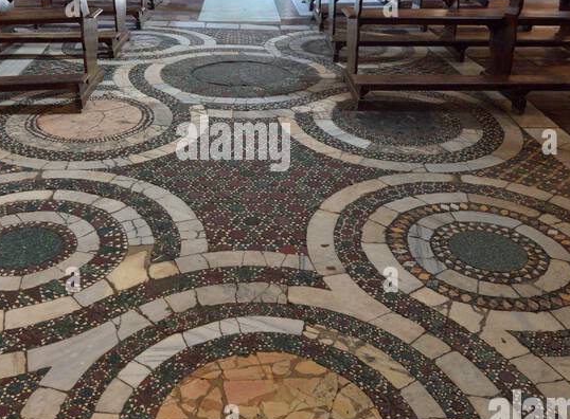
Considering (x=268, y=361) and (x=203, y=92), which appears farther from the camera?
(x=203, y=92)

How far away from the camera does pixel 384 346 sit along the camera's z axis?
2.29 meters

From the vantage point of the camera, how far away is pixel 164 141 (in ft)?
12.8

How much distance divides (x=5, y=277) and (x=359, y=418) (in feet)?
4.89

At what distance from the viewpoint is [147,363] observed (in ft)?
7.04

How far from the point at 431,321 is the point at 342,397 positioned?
536mm

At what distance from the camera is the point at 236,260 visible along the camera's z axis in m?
2.73

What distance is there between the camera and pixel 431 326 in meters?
2.40

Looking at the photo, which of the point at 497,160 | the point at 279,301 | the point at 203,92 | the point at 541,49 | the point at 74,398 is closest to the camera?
the point at 74,398

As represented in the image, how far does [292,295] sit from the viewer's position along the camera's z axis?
2.53 m

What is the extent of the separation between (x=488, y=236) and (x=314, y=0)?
5.50 m

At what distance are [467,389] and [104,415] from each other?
1118 millimetres

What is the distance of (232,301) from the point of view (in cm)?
248

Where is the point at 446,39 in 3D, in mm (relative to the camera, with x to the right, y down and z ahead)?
(1381, -1479, 5793)

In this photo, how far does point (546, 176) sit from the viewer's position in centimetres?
361

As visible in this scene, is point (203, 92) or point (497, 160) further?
point (203, 92)

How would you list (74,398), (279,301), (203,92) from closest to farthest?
(74,398) → (279,301) → (203,92)

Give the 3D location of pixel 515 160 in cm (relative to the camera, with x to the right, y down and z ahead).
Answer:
(127, -28, 378)

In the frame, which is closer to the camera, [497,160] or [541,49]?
[497,160]

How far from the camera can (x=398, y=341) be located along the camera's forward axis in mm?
2316

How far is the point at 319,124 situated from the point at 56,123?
1.69m

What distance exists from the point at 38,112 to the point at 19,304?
7.26 feet

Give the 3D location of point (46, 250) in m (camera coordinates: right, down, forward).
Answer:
(-1.03, 0.17, 2.75)
